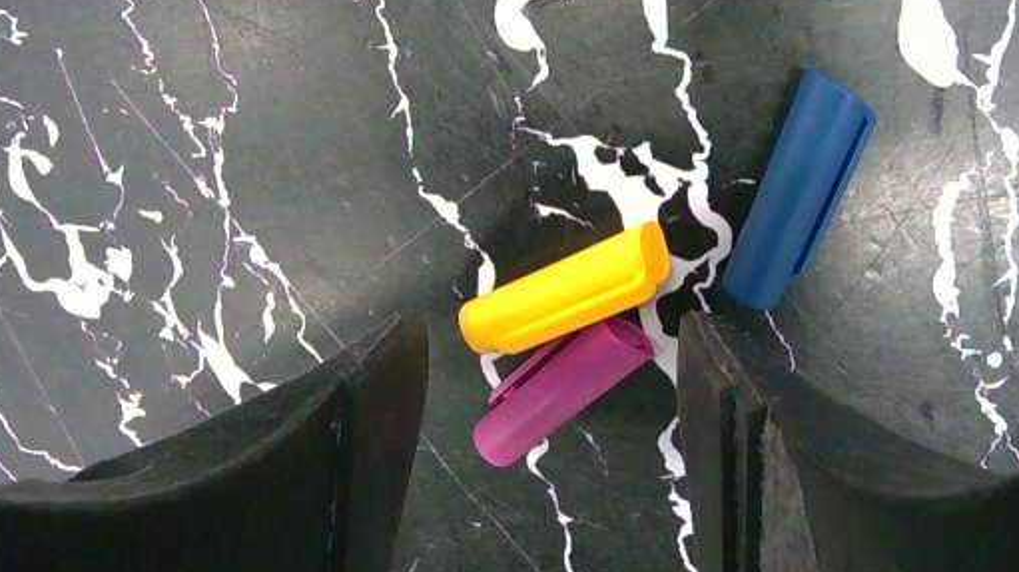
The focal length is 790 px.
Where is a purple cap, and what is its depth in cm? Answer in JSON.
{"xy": [563, 391], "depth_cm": 15.2}
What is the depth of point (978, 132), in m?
0.132
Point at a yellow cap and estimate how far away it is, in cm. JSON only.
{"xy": [563, 289], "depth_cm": 14.3}
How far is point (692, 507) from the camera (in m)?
0.129
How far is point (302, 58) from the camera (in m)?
0.148
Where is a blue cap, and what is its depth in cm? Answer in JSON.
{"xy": [800, 188], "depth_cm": 13.1}
